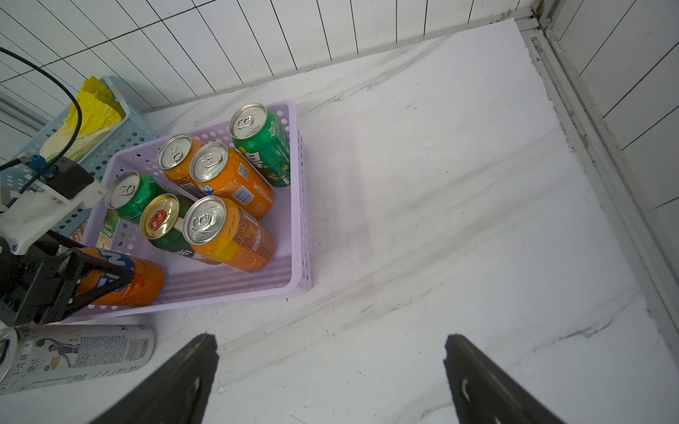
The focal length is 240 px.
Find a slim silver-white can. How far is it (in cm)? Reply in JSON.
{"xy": [67, 343], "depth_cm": 25.6}
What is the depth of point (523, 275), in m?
0.27
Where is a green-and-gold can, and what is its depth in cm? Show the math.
Location: (258, 134)
Edge pixels: (246, 157), (286, 133)
Apparent span = √((286 − 246)² + (157 − 133)²) = 47 px
Actual span ≈ 6.1 cm
Distance = focal length × actual span / apparent span = 240 × 6.1 / 47 = 31.1 cm
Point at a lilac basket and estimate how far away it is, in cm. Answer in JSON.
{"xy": [199, 283], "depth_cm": 36.5}
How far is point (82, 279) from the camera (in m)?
0.27
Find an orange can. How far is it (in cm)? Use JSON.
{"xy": [225, 175], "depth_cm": 28.6}
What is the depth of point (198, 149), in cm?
31.9
